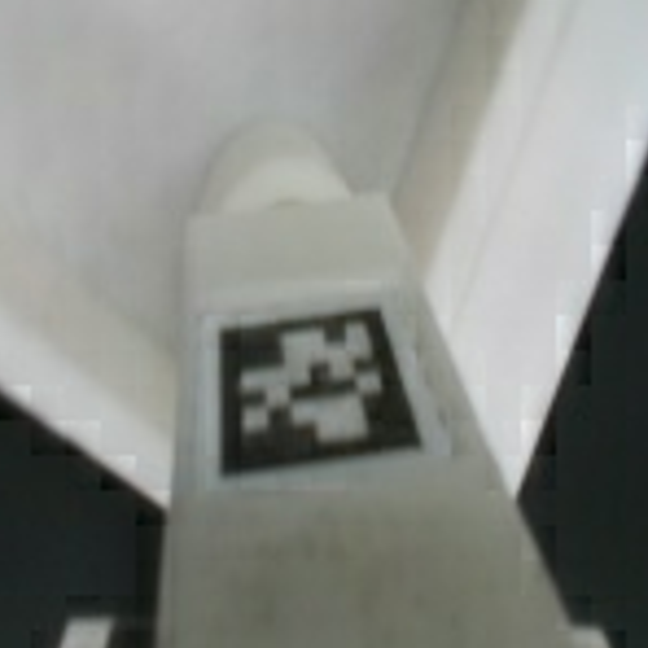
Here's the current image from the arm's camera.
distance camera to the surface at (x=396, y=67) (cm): 14.2
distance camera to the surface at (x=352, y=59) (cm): 14.0
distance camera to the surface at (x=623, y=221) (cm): 15.8
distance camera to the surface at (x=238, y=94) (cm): 13.7
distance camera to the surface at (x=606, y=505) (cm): 16.9
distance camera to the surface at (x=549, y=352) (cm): 12.8
